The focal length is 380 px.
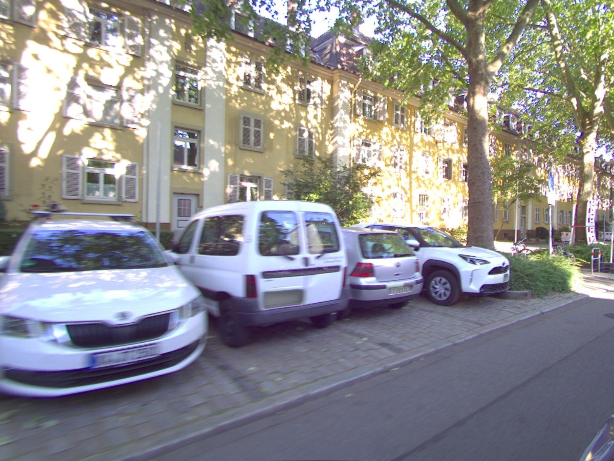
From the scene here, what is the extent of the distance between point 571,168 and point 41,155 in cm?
5379

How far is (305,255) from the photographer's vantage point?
4.86 meters

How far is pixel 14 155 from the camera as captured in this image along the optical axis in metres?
13.6

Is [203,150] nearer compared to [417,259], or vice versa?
[417,259]

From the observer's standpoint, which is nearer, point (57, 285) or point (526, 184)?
point (57, 285)

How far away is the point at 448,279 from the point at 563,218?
159 feet

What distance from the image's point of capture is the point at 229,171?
18.6 meters

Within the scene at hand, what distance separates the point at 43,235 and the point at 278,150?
16369 mm

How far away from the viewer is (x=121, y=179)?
1567 centimetres

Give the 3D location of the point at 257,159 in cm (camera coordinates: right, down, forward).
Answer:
(-252, -349, 1956)

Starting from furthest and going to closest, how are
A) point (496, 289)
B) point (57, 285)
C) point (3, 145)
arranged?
point (3, 145), point (496, 289), point (57, 285)

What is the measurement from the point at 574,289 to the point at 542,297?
1.72 m

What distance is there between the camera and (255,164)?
19.5 metres

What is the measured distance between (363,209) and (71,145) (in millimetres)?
13230

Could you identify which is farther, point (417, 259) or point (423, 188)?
point (423, 188)

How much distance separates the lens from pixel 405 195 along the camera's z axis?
2632cm

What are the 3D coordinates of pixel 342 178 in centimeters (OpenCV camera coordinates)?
(184, -259, 1963)

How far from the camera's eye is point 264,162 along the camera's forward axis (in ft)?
65.0

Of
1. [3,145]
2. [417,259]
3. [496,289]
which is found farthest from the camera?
[3,145]

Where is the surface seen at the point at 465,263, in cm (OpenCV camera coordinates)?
(296, 59, 702)

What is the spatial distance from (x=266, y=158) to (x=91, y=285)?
1693cm

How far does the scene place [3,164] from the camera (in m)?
13.3

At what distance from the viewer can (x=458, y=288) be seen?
7117mm
